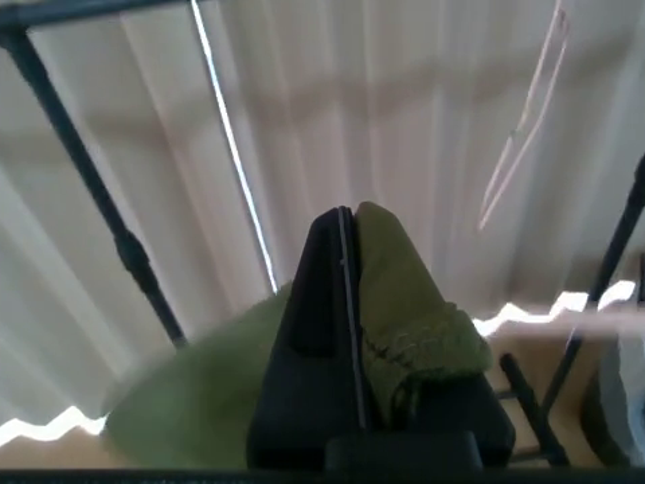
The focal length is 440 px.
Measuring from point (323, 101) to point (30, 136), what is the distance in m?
0.50

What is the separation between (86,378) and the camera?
1.21 m

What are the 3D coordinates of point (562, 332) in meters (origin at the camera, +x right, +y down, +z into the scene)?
(0.718, 0.271, 1.322)

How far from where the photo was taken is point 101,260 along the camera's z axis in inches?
36.74

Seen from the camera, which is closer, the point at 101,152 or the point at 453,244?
the point at 101,152

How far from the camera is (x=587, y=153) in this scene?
3.076 feet

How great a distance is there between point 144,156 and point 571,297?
1225 millimetres

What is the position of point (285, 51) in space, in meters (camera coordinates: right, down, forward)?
(-0.060, -0.309, 0.711)

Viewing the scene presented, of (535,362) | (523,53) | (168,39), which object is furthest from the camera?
(535,362)

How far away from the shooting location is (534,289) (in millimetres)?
1241

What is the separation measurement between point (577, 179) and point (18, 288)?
1.26 metres

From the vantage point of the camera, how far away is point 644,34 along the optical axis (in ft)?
2.63

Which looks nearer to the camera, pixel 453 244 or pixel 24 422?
pixel 453 244

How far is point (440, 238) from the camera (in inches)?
40.40

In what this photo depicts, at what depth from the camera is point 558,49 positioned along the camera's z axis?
78.0 centimetres

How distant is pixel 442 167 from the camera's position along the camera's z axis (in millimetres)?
884

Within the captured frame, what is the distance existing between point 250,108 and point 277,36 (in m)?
0.12

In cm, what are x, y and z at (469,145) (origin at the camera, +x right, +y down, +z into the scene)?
(29.8, -19.6, 89.5)

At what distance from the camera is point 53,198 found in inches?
32.00

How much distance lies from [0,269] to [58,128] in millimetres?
671

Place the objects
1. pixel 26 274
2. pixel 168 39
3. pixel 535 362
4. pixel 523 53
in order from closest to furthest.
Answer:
pixel 168 39
pixel 523 53
pixel 26 274
pixel 535 362

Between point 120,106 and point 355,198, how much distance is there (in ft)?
1.50

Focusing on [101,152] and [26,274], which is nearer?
[101,152]
